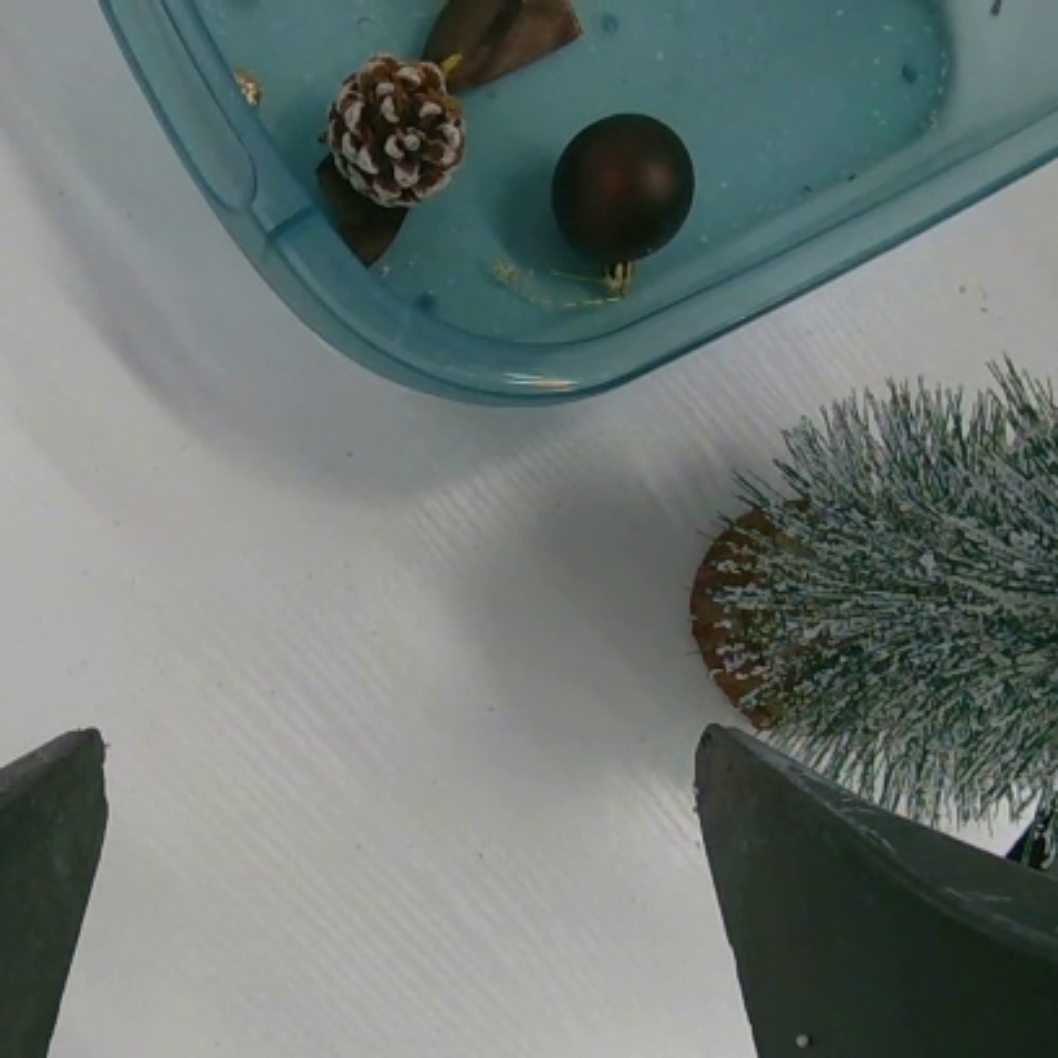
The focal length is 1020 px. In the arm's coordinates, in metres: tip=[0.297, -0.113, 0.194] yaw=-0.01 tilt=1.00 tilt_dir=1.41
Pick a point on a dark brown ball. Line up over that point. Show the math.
Dark brown ball: pixel (623, 182)
Going straight down, the gripper lands at: (275, 742)
Offset right in the picture ≈ 0.107 m
Offset up in the picture ≈ 0.179 m
Picture right, in the arm's axes = (cos(yaw), sin(yaw)) = (cos(-0.01), sin(-0.01)) = (1.000, -0.010)
Picture up, in the arm's axes = (-sin(yaw), cos(yaw)) = (0.010, 1.000)
Move = offset right × picture right + offset up × picture up = 0.107 × (1.000, -0.010) + 0.179 × (0.010, 1.000) = (0.109, 0.178) m
New position = tip + move = (0.297, -0.113) + (0.109, 0.178) = (0.406, 0.065) m
Length of the move = √(0.109² + 0.178²) = 0.209 m
Lined up already (within 0.02 m)? 0.209 ≥ 0.02, so no
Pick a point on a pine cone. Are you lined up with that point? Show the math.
Pine cone: pixel (392, 136)
Going straight down, the gripper lands at: (275, 742)
Offset right in the picture ≈ 0.030 m
Offset up in the picture ≈ 0.185 m
Picture right, in the arm's axes = (cos(yaw), sin(yaw)) = (cos(-0.01), sin(-0.01)) = (1.000, -0.010)
Picture up, in the arm's axes = (-sin(yaw), cos(yaw)) = (0.010, 1.000)
Move = offset right × picture right + offset up × picture up = 0.030 × (1.000, -0.010) + 0.185 × (0.010, 1.000) = (0.032, 0.185) m
New position = tip + move = (0.297, -0.113) + (0.032, 0.185) = (0.329, 0.072) m
Length of the move = √(0.032² + 0.185²) = 0.188 m
Lined up (within 0.02 m)? 0.188 ≥ 0.02, so no
